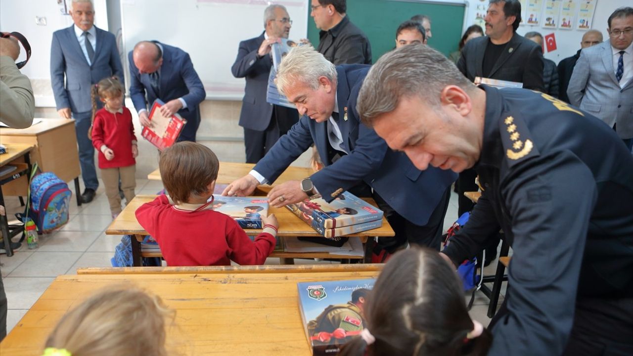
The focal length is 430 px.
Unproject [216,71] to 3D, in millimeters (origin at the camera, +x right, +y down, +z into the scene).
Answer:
(-1233, -1312, 5238)

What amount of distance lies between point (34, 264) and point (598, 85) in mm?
5072

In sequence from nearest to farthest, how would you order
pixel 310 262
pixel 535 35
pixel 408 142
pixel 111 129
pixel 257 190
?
pixel 408 142 < pixel 257 190 < pixel 310 262 < pixel 111 129 < pixel 535 35

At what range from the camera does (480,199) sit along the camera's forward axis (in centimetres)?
145

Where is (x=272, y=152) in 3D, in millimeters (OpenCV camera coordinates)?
(-255, -147, 2451)

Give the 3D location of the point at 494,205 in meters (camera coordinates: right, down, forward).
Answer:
(0.48, 0.07, 1.13)

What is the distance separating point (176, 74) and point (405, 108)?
3587mm

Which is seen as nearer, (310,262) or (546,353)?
(546,353)

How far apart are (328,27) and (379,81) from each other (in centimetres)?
286

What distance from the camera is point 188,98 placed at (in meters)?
4.00

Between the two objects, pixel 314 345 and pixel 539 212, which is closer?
pixel 539 212

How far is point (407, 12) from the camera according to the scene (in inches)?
209

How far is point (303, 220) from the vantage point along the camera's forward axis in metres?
2.13

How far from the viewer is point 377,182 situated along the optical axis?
2.15 metres

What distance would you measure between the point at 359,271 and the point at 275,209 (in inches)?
32.6

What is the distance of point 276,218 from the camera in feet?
7.03

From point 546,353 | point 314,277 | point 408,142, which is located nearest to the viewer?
point 546,353

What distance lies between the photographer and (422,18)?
4.41 m

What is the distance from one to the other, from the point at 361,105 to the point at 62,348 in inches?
30.9

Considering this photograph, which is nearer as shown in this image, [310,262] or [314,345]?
[314,345]

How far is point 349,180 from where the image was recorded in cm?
203

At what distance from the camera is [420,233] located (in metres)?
2.34

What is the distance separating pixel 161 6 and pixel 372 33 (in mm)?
2534
